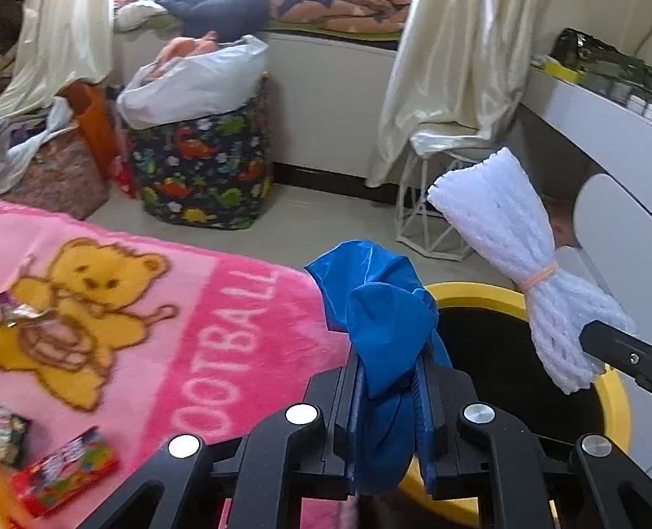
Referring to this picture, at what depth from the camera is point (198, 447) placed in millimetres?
72

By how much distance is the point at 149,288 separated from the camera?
36.3cm

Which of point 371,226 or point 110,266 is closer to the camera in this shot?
point 110,266

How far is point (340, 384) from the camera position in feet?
0.306

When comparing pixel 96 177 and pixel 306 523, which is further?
pixel 96 177

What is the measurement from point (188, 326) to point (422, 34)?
115.7cm

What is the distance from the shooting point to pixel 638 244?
0.501 m

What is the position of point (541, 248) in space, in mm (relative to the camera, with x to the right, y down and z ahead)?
(120, -9, 189)

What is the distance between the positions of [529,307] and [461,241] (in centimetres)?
123.9

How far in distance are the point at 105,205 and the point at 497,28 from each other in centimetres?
154.9

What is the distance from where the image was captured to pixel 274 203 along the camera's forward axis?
1.493 meters

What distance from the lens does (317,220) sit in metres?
1.443

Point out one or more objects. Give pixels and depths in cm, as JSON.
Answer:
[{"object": "pink bear blanket", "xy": [151, 304], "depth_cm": 34.8}, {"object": "crumpled blue plastic bag", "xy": [380, 316], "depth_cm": 10.2}, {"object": "dinosaur-print bag", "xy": [200, 167], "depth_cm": 111.6}, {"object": "yellow-rimmed black trash bin", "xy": [613, 403], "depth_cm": 26.8}]

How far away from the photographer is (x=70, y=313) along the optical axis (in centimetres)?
31.5

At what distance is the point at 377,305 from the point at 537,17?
1504 mm

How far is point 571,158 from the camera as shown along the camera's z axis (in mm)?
1251

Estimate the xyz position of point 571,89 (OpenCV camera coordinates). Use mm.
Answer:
(639, -472, 781)
